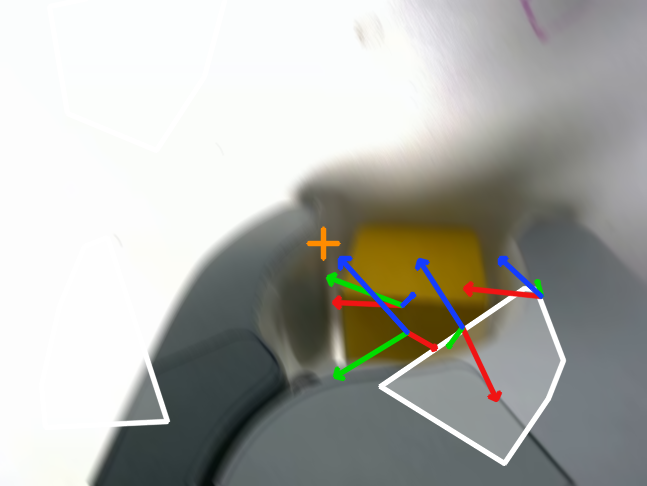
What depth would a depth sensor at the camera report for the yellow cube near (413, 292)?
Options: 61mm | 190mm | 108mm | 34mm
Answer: 108mm
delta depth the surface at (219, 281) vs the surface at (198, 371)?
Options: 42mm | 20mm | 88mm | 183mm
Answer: 20mm
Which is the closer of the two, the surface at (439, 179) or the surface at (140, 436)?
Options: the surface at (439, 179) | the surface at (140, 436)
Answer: the surface at (140, 436)
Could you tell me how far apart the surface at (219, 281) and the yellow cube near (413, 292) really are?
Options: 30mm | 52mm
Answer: 52mm
